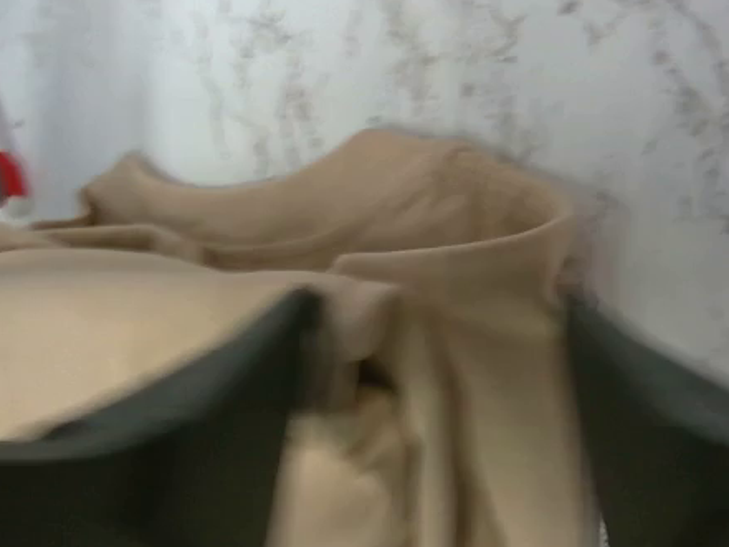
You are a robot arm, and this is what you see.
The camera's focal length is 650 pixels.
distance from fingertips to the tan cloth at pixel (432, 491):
0.050 m
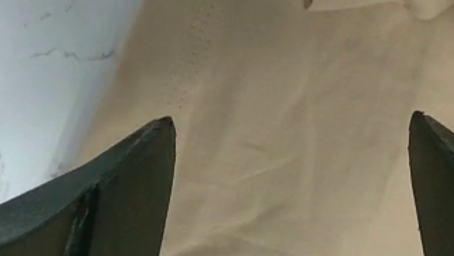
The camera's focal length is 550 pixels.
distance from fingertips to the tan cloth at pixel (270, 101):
0.032 m
